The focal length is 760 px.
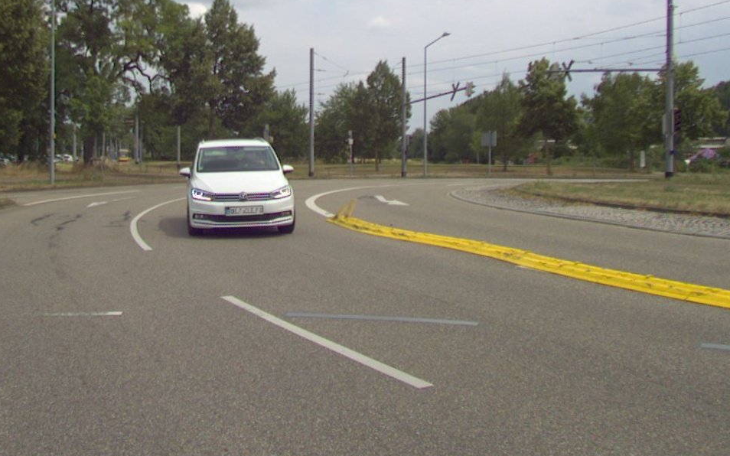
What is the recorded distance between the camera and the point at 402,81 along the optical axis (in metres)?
56.7

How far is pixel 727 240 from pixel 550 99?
49797 millimetres

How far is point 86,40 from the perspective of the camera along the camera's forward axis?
49739mm

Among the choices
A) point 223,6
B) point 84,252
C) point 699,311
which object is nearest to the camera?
point 699,311

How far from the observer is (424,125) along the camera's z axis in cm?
5830

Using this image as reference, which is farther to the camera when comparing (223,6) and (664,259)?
(223,6)

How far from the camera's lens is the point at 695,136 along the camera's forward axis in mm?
64556

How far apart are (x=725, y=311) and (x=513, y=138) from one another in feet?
192

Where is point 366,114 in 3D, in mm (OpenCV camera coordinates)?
(106, -9645, 67025)

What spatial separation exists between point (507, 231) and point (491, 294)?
7032 mm

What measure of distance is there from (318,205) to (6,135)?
26.8 metres

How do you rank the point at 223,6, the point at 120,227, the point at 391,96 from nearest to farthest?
the point at 120,227 → the point at 223,6 → the point at 391,96

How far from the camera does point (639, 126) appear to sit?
66.4m

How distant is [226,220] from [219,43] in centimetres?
3486

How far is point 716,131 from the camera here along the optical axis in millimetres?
66355

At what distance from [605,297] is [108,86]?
41.2m

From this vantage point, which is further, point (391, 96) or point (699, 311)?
point (391, 96)

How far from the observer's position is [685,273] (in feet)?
32.9

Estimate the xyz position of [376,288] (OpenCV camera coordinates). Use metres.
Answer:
(0.10, 0.64, 8.77)

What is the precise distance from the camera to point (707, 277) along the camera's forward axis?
9.70m

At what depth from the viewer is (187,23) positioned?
150 feet

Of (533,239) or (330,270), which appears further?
(533,239)

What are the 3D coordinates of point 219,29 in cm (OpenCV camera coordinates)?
(-884, -1178, 4537)
